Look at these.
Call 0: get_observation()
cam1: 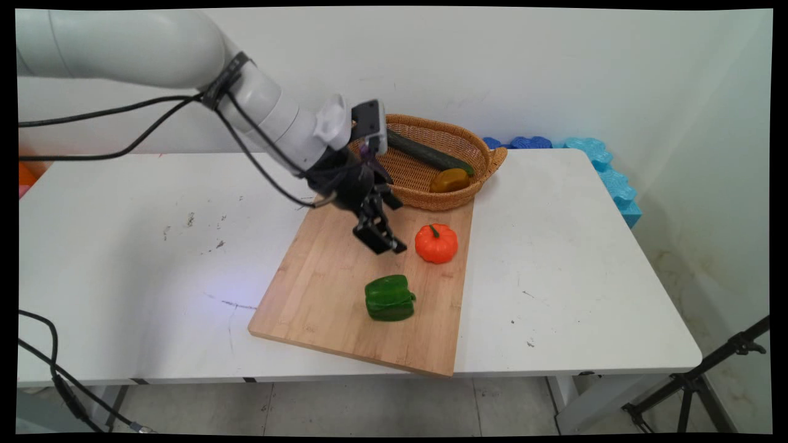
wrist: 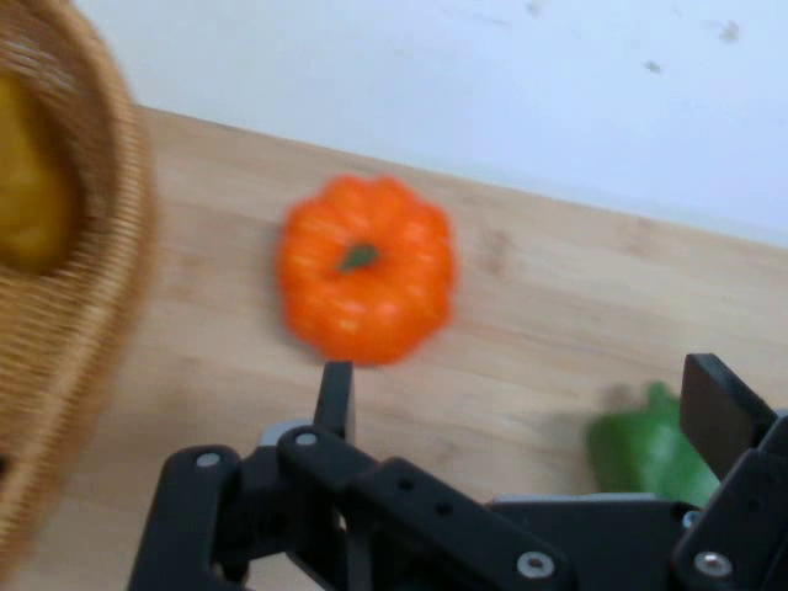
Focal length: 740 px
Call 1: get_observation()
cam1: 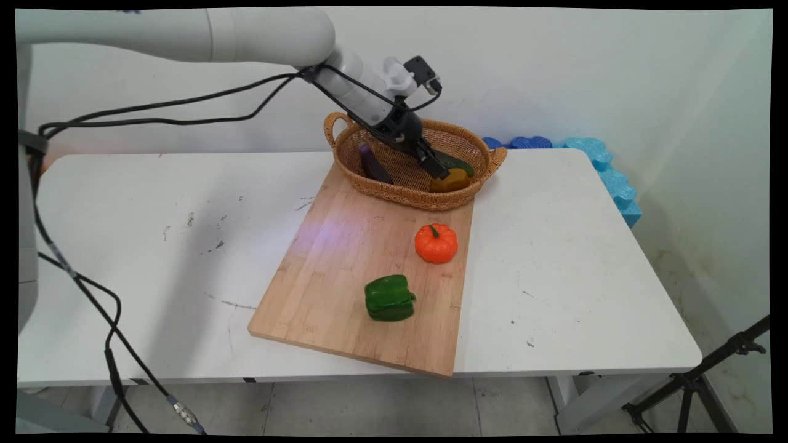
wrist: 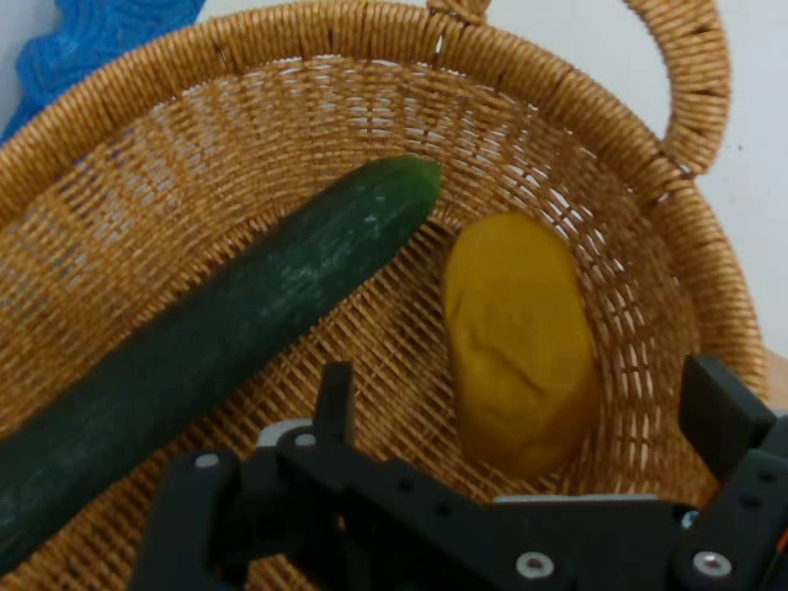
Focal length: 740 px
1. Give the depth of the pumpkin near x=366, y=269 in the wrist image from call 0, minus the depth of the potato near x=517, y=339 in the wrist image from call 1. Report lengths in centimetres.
6.5 cm
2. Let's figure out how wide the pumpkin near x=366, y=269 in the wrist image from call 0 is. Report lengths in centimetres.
7.6 cm
